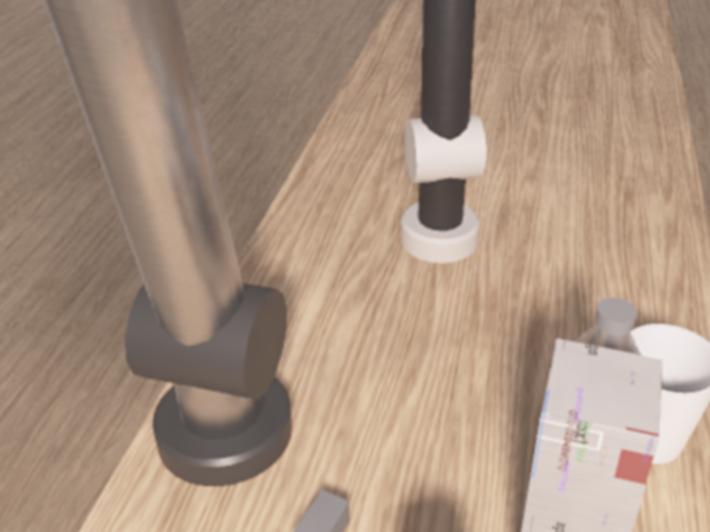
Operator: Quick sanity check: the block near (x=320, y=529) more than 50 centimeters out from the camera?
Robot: yep
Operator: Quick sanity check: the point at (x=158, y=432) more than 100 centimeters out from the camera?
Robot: nope
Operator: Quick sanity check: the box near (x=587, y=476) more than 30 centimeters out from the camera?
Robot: yep
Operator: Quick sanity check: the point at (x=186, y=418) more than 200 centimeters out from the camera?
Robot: nope
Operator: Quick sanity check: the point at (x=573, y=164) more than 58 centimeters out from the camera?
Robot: yep
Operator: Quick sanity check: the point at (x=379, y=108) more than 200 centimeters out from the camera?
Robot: nope
